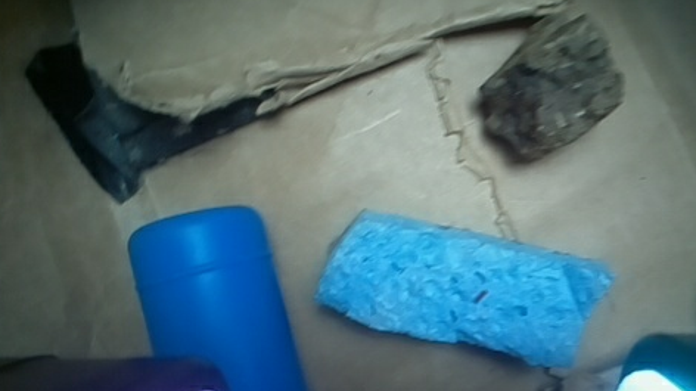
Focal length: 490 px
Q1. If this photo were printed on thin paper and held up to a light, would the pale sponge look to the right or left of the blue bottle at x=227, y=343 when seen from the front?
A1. right

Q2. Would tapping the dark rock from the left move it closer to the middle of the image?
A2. no

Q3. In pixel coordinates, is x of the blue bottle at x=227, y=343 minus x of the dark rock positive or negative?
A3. negative

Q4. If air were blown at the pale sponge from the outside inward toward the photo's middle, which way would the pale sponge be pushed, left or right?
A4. left

